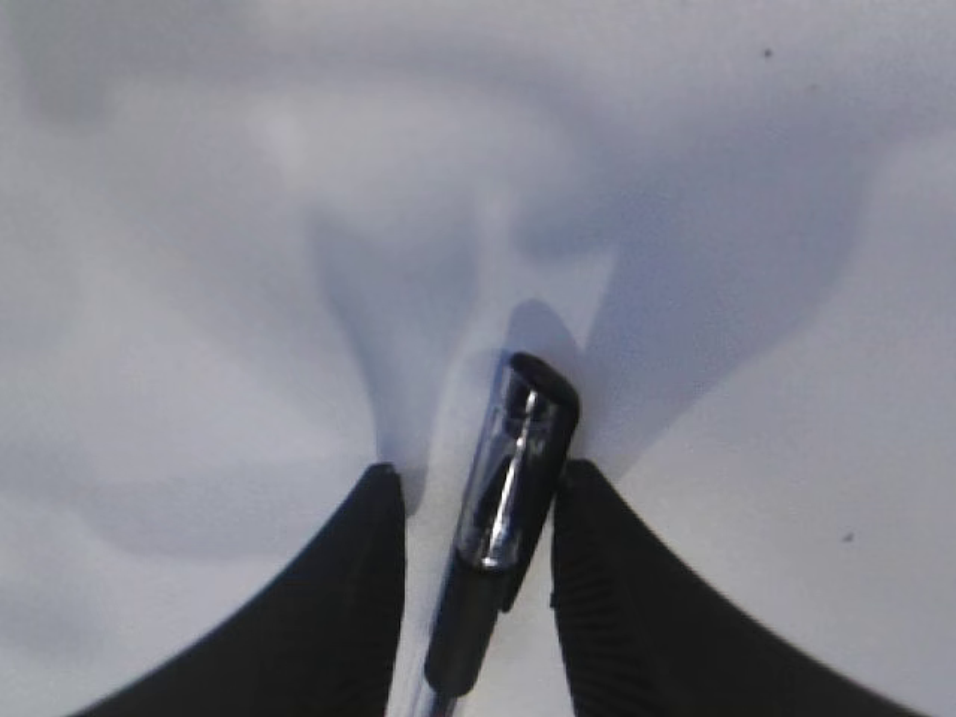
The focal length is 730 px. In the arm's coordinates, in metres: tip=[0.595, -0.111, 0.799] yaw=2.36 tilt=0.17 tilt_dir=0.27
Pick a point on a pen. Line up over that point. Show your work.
Pen: pixel (535, 407)
Going straight down, the gripper lands at: (473, 484)
Gap right in the image ≈ 0.010 m
Gap up in the image ≈ 0.020 m
Image right, in the arm's axes = (cos(yaw), sin(yaw)) = (cos(2.36), sin(2.36)) = (-0.710, 0.704)
Image up, in the arm's axes = (-sin(yaw), cos(yaw)) = (-0.704, -0.710)
Move = gap right * image right + gap up * image up = 0.010 * (-0.710, 0.704) + 0.020 * (-0.704, -0.710) = (-0.021, -0.007) m
Goal = tip + move = (0.595, -0.111) + (-0.021, -0.007) = (0.574, -0.118) m
Distance to move = sqrt((-0.021)^2 + (-0.007)^2) = 0.022 m
Lined up to begin with (within 0.02 m)? 0.022 >= 0.02, so no
